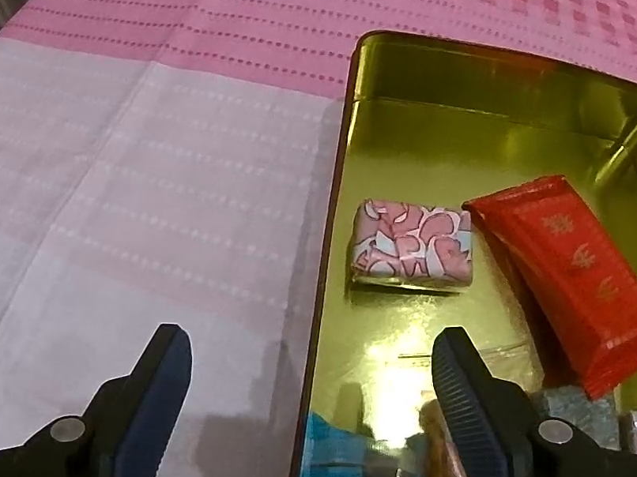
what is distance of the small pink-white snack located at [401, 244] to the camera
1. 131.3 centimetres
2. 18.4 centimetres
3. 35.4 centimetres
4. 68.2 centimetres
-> 2.
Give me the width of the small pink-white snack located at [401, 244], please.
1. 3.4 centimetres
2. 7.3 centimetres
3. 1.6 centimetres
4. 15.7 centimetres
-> 1.
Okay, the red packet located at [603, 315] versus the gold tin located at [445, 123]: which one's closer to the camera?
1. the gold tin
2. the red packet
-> 2.
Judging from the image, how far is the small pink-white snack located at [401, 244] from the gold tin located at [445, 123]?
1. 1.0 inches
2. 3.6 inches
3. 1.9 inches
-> 2.
